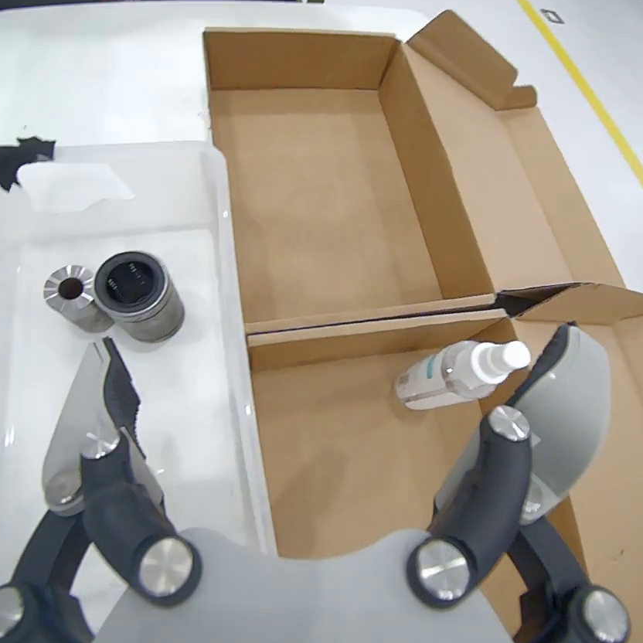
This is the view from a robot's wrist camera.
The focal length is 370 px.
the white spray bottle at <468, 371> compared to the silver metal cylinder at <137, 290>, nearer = white spray bottle
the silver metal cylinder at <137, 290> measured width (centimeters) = 4.7
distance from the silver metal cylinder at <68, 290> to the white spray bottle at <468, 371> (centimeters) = 29.2
